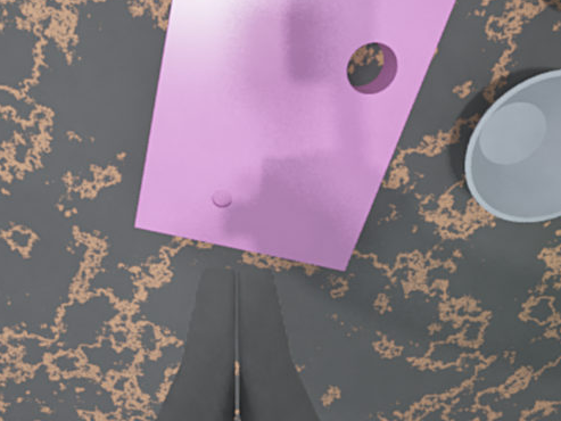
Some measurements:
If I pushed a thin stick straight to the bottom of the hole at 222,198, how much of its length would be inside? Around 3 mm
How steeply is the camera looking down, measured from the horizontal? Around 63°
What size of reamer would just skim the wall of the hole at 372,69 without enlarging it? Around 28 mm
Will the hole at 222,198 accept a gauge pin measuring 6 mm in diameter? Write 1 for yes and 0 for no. 1
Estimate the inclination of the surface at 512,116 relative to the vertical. Around 90°
